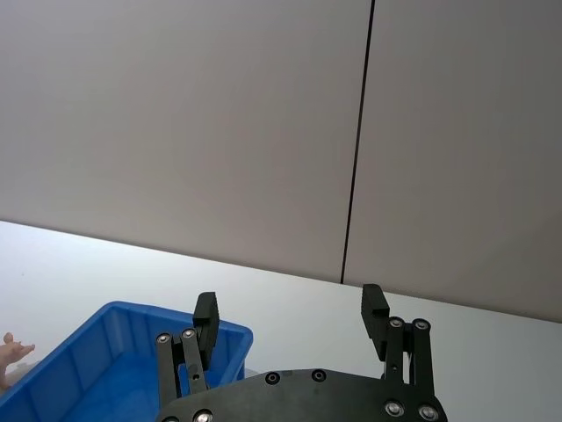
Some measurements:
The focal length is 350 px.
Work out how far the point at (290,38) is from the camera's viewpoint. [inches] The point at (290,38) sits about 17.9 in away.
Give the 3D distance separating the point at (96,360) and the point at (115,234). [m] About 0.344 m.
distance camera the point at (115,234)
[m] It's about 0.675 m away.
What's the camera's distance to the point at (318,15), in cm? It's 43.5 cm away.
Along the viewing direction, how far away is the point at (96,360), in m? Estimated at 0.375 m.
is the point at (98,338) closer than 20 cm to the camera no
